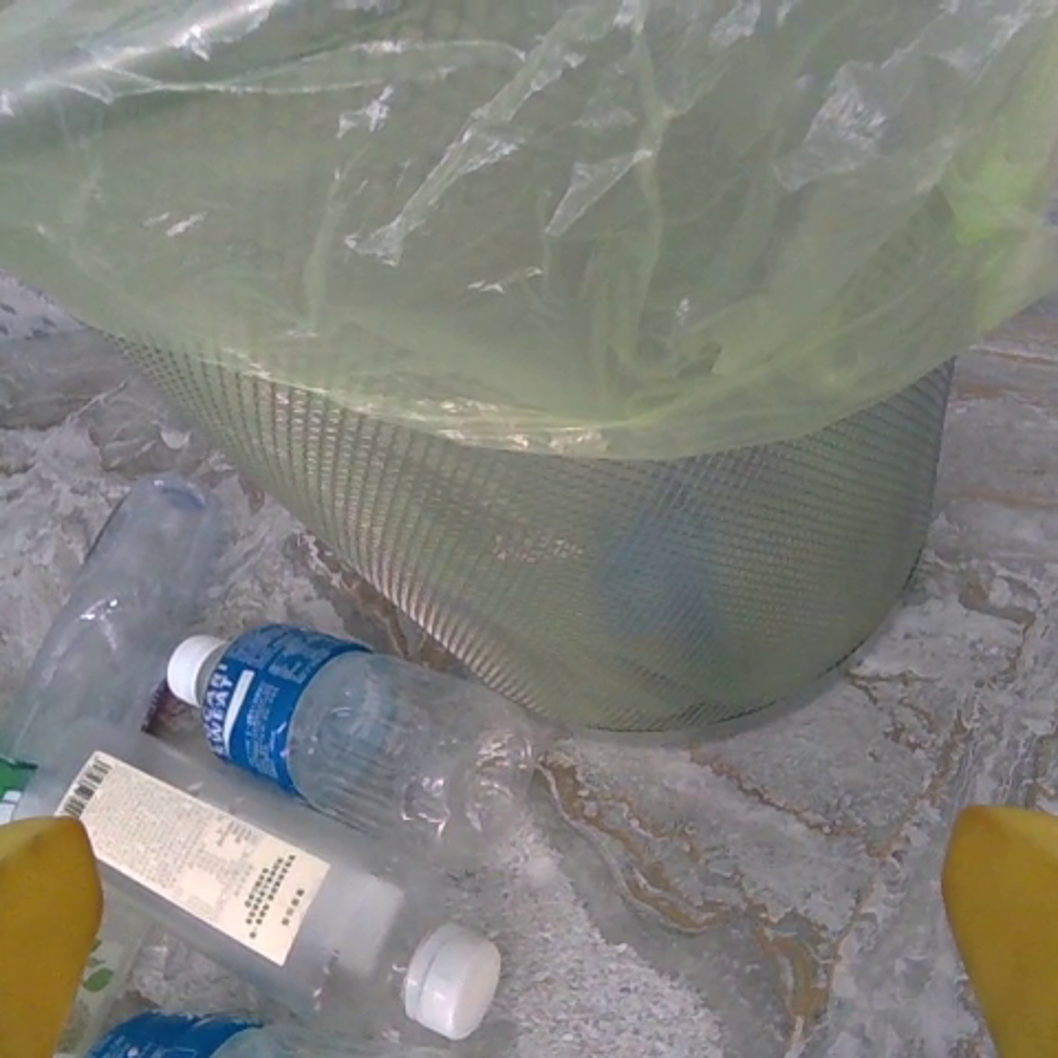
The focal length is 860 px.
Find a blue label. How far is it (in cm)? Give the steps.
Position in the image: (270, 666)
Endpoints: (238, 764), (304, 632)
Span in pixels = sqrt((304 - 238)**2 + (764 - 632)**2) = 148 px
Physical span ~ 5.5 cm
Depth = focal length * physical span / span in pixels = 860 * 5.5 / 148 = 32.0 cm
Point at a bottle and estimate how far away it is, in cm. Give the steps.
Position in the image: (386, 743)
Endpoints: (314, 805), (378, 655)
Span in pixels = sqrt((378 - 314)**2 + (805 - 655)**2) = 163 px
Physical span ~ 5.8 cm
Depth = focal length * physical span / span in pixels = 860 * 5.8 / 163 = 30.6 cm
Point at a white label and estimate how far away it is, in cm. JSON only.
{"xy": [219, 869], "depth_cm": 29.1}
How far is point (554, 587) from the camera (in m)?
0.21
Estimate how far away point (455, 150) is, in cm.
9.1
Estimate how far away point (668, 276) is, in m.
0.11
